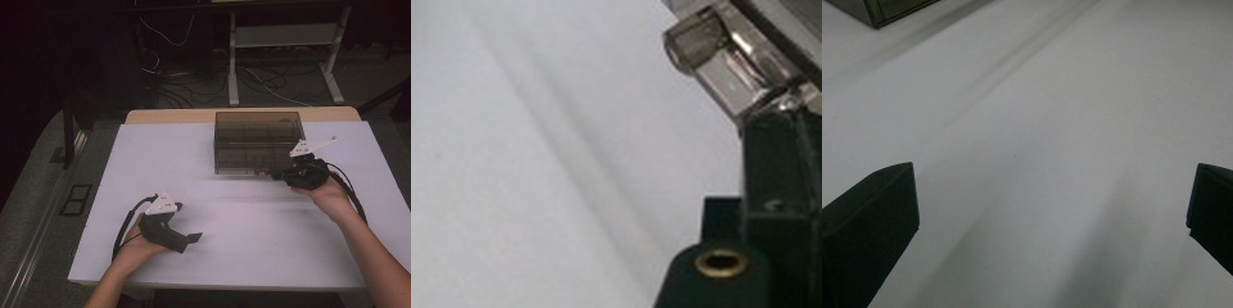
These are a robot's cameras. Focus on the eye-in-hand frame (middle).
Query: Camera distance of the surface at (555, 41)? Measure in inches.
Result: 9.6 inches
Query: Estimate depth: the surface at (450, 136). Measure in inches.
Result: 9.1 inches
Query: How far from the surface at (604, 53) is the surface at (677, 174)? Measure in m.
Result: 0.061 metres
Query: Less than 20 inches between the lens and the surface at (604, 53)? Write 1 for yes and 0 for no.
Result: 1
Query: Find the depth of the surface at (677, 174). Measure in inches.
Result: 7.9 inches
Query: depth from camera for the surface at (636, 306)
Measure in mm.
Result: 182 millimetres
